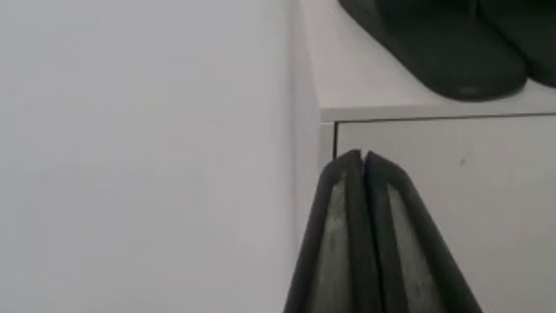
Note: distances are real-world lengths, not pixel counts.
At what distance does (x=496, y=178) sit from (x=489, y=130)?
0.036 meters

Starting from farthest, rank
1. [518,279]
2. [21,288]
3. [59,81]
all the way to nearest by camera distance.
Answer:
1. [21,288]
2. [59,81]
3. [518,279]

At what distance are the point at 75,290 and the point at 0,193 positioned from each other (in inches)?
6.31

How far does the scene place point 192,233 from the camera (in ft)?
2.276

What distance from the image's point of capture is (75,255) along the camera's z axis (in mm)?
706

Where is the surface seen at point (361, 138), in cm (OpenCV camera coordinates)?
(4.4, -1.0, 31.6)

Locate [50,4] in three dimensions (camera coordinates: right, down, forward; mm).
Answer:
(-197, -131, 540)

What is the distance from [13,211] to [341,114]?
485 millimetres

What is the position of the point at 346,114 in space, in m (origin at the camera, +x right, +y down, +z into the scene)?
(0.035, -0.021, 0.308)

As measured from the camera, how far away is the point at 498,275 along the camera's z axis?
1.310 feet

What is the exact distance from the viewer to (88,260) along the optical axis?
2.332 feet

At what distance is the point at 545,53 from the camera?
334 millimetres

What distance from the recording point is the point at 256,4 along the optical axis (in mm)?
549

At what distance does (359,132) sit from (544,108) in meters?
0.103

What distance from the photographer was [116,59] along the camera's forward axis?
1.876ft

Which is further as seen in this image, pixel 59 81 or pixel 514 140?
pixel 59 81

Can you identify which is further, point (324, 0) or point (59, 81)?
point (59, 81)

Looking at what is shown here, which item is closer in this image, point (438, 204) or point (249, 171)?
point (438, 204)

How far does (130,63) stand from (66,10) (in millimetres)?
70

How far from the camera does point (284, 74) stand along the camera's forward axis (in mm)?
587

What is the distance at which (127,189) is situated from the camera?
65.4cm

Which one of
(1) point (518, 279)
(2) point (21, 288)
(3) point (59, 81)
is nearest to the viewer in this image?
(1) point (518, 279)

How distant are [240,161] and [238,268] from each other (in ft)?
0.521
